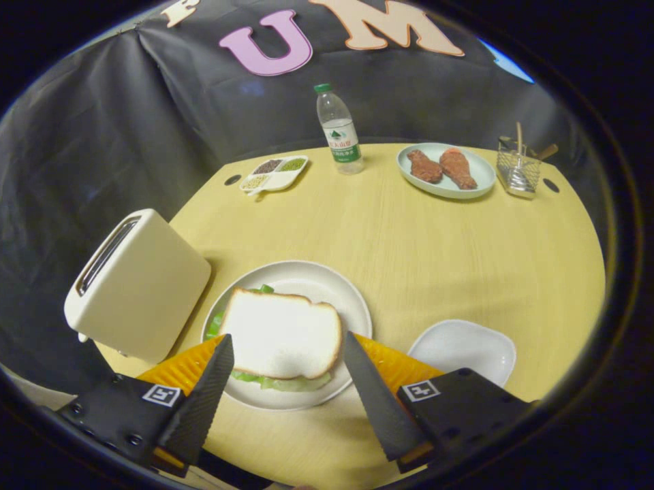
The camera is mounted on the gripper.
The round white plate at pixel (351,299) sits 254 millimetres from the camera.
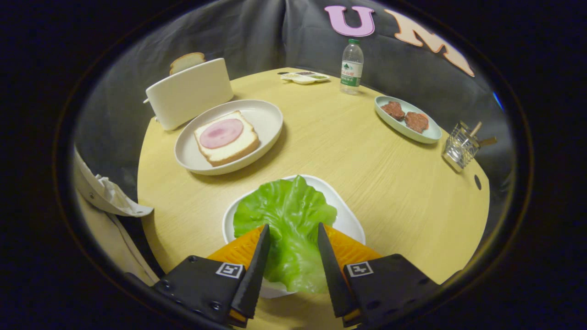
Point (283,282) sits 102 millimetres from the camera.
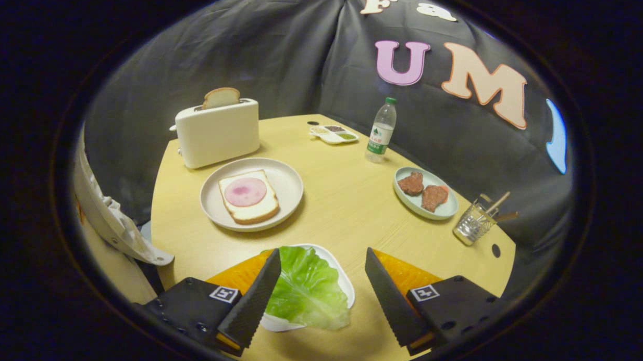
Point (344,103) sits 832 millimetres from the camera.
